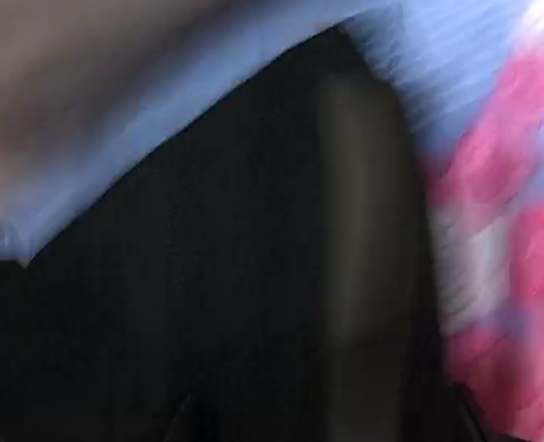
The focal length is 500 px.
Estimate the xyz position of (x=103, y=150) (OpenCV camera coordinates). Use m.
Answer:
(-0.089, -0.038, 0.253)

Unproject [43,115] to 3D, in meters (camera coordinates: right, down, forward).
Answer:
(-0.126, -0.060, 0.252)

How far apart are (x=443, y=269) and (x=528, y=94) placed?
48mm

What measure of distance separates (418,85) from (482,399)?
8.4 cm

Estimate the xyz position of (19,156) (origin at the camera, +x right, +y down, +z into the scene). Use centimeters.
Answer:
(-16.3, -4.4, 29.5)

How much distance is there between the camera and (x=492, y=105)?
114mm

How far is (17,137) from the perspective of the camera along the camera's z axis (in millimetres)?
268

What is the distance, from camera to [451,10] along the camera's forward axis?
0.130 metres

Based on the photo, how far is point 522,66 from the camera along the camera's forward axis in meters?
0.111

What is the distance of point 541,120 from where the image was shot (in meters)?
0.103

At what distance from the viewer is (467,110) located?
11.8 cm

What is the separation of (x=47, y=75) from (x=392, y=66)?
159mm

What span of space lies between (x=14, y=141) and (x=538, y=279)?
0.283 meters

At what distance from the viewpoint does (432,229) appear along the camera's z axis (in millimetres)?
112

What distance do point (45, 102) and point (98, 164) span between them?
44 millimetres

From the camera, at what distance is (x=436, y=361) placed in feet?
0.322

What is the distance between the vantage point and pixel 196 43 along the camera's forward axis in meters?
0.218

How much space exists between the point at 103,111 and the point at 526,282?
23.8 cm
